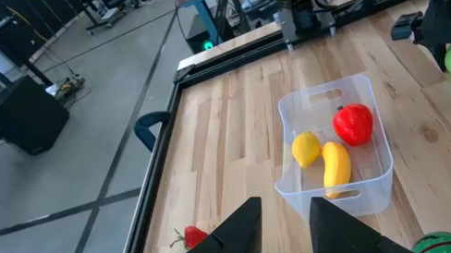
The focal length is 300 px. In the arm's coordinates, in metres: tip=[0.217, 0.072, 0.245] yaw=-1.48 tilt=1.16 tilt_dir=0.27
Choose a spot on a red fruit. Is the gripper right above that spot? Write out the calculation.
Red fruit: at (352, 119)
Going straight down, the gripper lands: below the picture
Offset right in the picture: about 0.042 m
Offset up in the picture: about 0.284 m
Picture right, in the arm's axes = (cos(yaw), sin(yaw)) = (cos(-1.48), sin(-1.48)) = (0.091, -0.996)
Picture up, in the arm's axes = (-sin(yaw), cos(yaw)) = (0.996, 0.091)
Move = offset right * picture right + offset up * picture up = 0.042 * (0.091, -0.996) + 0.284 * (0.996, 0.091) = (0.287, -0.016) m
Target = tip + move = (0.217, 0.072) + (0.287, -0.016) = (0.504, 0.056) m
Length of the move = sqrt(0.287^2 + (-0.016)^2) = 0.287 m
Lined up (within 0.02 m)? 0.287 >= 0.02, so no
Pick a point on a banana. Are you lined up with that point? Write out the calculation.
Banana: at (338, 167)
Going straight down, the gripper lands: below the picture
Offset right in the picture: about 0.004 m
Offset up in the picture: about 0.225 m
Picture right, in the arm's axes = (cos(yaw), sin(yaw)) = (cos(-1.48), sin(-1.48)) = (0.091, -0.996)
Picture up, in the arm's axes = (-sin(yaw), cos(yaw)) = (0.996, 0.091)
Move = offset right * picture right + offset up * picture up = 0.004 * (0.091, -0.996) + 0.225 * (0.996, 0.091) = (0.224, 0.016) m
Target = tip + move = (0.217, 0.072) + (0.224, 0.016) = (0.441, 0.088) m
Length of the move = sqrt(0.224^2 + 0.016^2) = 0.225 m
Lined up (within 0.02 m)? 0.225 >= 0.02, so no
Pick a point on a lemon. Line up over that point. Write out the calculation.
Lemon: at (305, 144)
Going straight down, the gripper lands: below the picture
Offset right in the picture: about -0.036 m
Offset up in the picture: about 0.284 m
Picture right, in the arm's axes = (cos(yaw), sin(yaw)) = (cos(-1.48), sin(-1.48)) = (0.091, -0.996)
Picture up, in the arm's axes = (-sin(yaw), cos(yaw)) = (0.996, 0.091)
Move = offset right * picture right + offset up * picture up = -0.036 * (0.091, -0.996) + 0.284 * (0.996, 0.091) = (0.280, 0.062) m
Target = tip + move = (0.217, 0.072) + (0.280, 0.062) = (0.497, 0.134) m
Length of the move = sqrt(0.280^2 + 0.062^2) = 0.287 m
Lined up before moving (within 0.02 m)? 0.287 >= 0.02, so no
